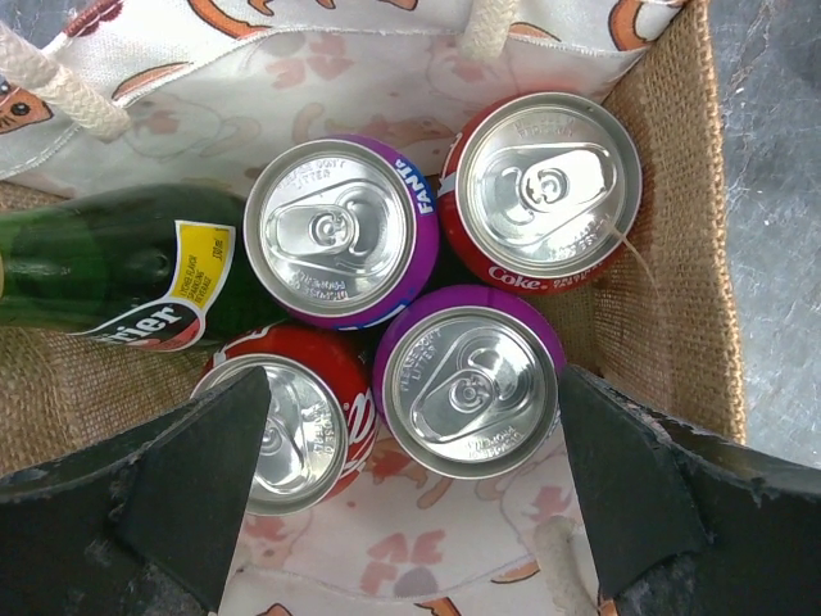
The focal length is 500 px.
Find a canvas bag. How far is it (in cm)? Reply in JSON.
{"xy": [662, 340], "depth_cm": 14.6}
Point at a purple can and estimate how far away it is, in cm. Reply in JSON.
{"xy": [340, 225], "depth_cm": 15.4}
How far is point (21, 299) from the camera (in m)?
0.116
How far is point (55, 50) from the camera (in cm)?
12.0
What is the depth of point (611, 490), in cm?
10.7
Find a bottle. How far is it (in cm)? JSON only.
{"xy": [144, 266], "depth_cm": 14.3}
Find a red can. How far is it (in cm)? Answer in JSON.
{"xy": [321, 426], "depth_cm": 15.6}
